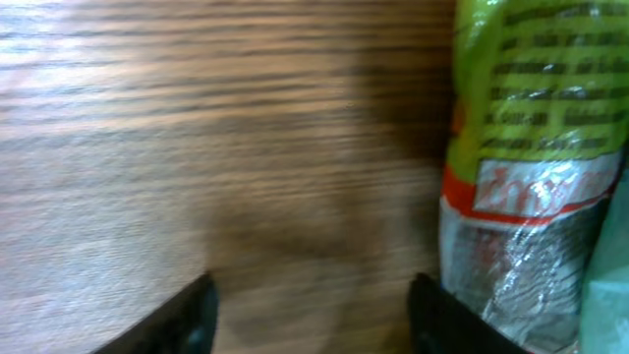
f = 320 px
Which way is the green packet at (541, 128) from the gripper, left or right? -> The answer is right.
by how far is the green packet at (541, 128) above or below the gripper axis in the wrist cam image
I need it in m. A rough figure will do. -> 0.05 m up in the wrist view.
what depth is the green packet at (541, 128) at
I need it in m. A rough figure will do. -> I'd estimate 0.06 m.
